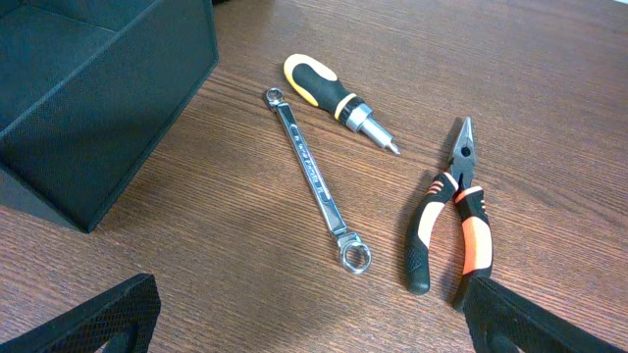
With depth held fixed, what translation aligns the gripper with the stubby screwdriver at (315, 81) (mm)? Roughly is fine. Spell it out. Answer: right: two millimetres and up: thirty-four millimetres
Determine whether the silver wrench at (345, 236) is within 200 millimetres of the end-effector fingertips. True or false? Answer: true
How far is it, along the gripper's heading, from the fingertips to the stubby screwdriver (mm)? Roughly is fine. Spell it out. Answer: one hundred eighty-eight millimetres
